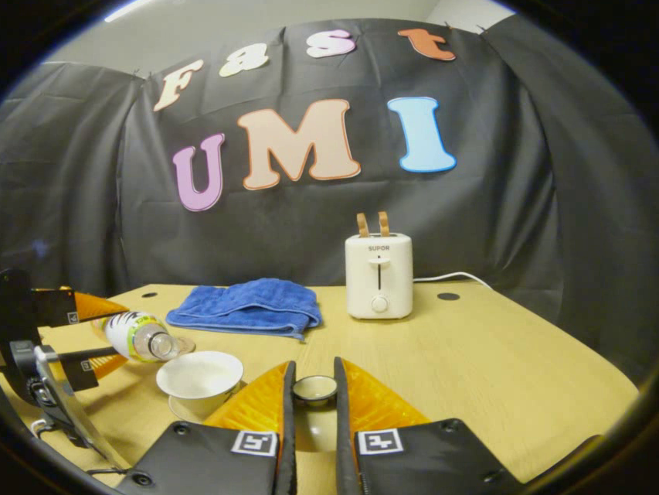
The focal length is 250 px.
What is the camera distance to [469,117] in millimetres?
572

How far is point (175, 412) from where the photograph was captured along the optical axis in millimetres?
153

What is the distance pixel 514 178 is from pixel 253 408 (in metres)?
0.79

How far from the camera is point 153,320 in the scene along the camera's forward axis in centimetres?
19.4

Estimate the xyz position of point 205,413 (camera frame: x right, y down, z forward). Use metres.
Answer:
(-0.111, 0.167, 0.152)

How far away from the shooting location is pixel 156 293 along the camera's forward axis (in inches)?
26.76

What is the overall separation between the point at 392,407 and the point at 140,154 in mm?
1352

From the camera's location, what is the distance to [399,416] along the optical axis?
7.5 cm

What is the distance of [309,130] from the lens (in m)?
0.72

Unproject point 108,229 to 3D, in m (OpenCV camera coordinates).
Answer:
(-1.059, -0.127, 0.830)

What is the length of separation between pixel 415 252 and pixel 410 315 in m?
0.27

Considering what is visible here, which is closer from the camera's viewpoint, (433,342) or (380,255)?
(433,342)

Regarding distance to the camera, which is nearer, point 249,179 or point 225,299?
point 225,299

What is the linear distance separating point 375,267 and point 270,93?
2.669ft

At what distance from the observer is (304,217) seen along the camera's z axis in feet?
2.51

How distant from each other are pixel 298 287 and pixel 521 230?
64.4cm

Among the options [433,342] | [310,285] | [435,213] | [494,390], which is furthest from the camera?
[310,285]

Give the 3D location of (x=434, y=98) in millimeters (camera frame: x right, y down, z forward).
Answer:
(343, -550, 606)

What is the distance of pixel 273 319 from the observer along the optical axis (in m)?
0.42

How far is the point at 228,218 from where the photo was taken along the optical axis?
2.658 ft

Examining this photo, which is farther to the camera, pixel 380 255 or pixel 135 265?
pixel 135 265

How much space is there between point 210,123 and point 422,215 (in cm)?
87.7

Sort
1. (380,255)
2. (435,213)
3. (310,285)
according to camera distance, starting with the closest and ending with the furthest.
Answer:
(380,255)
(435,213)
(310,285)
